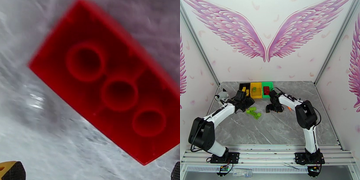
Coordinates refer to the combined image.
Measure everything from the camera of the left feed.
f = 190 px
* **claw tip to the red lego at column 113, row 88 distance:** 52 millimetres
